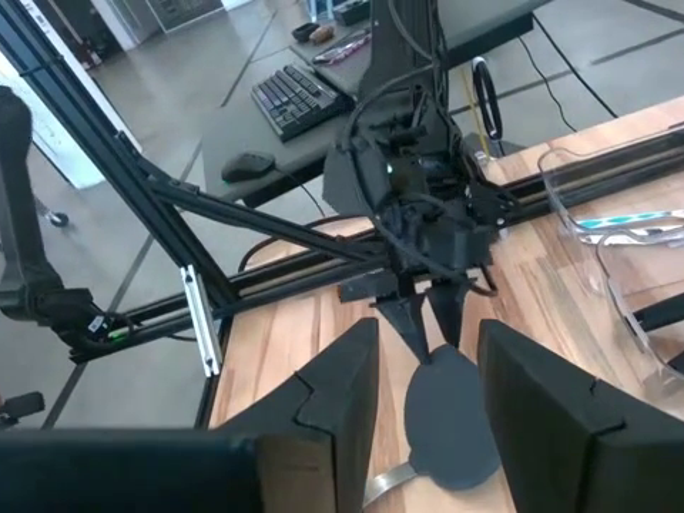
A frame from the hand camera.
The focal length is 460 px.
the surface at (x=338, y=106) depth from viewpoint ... 963 mm
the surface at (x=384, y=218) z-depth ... 413 mm
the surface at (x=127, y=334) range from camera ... 769 mm
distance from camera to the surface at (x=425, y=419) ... 427 mm
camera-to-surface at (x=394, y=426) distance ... 467 mm
